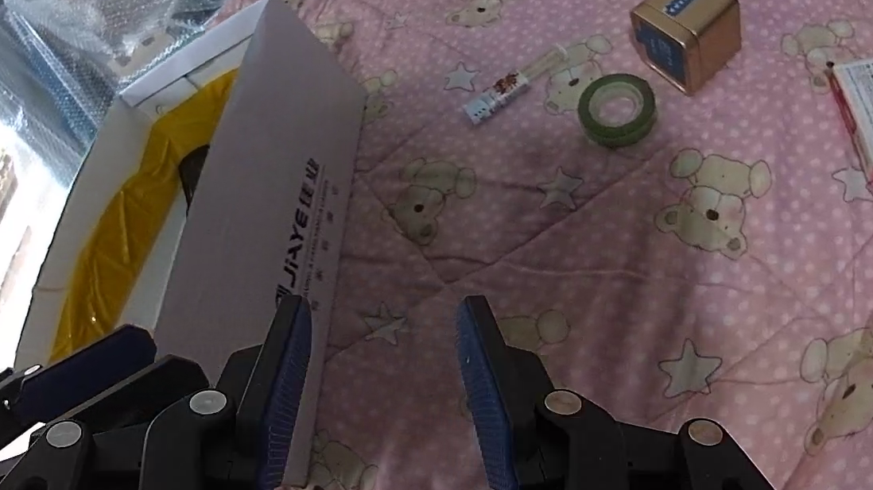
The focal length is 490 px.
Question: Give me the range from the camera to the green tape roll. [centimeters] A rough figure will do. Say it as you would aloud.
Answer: Twenty-seven centimetres

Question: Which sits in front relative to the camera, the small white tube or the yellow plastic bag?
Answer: The small white tube

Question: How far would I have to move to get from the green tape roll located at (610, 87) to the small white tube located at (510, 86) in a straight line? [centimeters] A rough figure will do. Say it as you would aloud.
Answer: Seven centimetres

